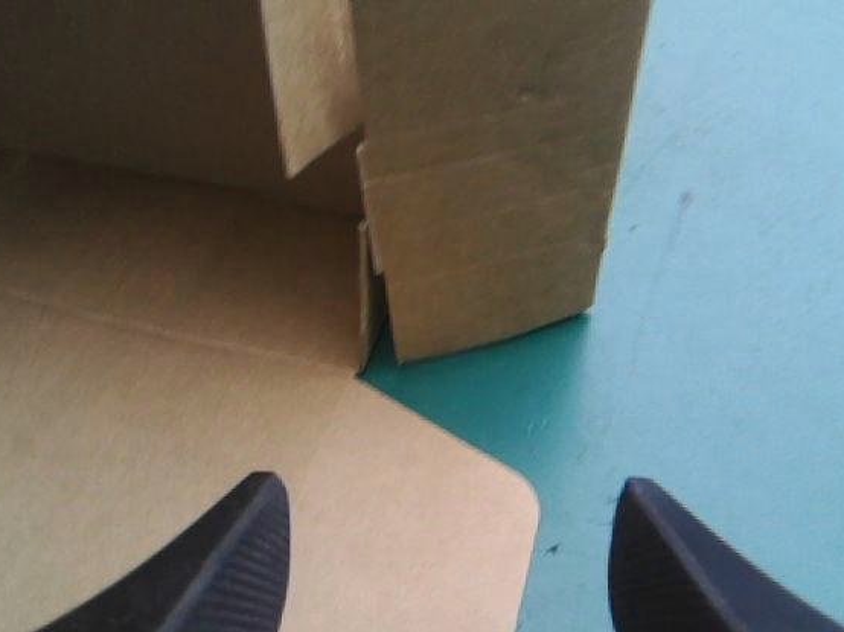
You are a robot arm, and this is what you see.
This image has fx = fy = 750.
how far is the hand from the teal-green cover at 779,229 at the finger tips
[meters] 0.336 m
